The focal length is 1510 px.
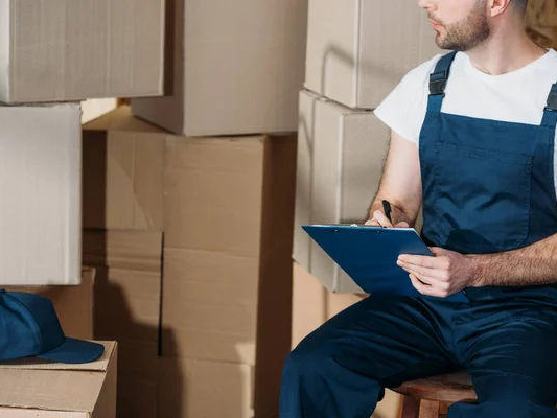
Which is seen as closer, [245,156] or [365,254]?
[365,254]

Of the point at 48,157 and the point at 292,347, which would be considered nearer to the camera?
the point at 48,157

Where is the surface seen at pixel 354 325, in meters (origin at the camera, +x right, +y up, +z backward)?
(0.14, -0.21, -2.71)

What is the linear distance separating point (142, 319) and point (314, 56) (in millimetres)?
885

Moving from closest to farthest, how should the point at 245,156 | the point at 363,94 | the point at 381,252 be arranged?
the point at 381,252 < the point at 363,94 < the point at 245,156

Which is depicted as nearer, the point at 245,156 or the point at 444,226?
the point at 444,226

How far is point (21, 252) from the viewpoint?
3.18 meters

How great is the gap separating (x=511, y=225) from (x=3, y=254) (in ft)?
3.65

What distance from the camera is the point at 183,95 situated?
11.7 feet

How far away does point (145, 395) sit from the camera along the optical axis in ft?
12.7

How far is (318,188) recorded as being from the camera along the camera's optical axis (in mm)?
3302

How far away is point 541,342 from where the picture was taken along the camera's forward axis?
98.8 inches

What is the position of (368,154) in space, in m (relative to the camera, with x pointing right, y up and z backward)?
(0.19, 0.11, -3.12)

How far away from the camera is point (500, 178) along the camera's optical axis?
8.71 feet

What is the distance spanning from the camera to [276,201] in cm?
392

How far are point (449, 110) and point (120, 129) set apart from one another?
1292 mm

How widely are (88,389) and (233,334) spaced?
112 cm

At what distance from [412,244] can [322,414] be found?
34cm

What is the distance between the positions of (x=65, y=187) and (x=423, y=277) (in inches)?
36.7

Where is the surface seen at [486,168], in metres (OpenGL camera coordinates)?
(0.37, 0.07, -2.67)

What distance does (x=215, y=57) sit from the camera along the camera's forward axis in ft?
11.7

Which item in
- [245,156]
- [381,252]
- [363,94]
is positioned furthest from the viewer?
[245,156]

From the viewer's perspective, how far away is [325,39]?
3.27 meters
